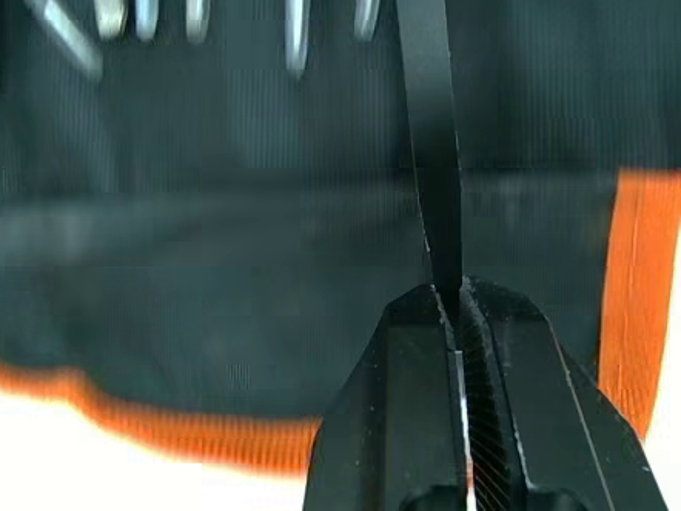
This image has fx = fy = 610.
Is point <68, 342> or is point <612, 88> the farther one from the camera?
point <68, 342>
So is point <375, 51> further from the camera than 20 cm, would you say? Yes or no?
no
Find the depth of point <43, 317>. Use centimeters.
approximately 13.3 cm
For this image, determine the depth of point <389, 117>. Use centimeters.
approximately 11.5 cm
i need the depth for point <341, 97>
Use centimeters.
approximately 11.7 cm
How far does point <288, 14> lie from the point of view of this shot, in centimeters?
approximately 11.9 cm
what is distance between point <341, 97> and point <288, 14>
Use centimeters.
approximately 2.0 cm
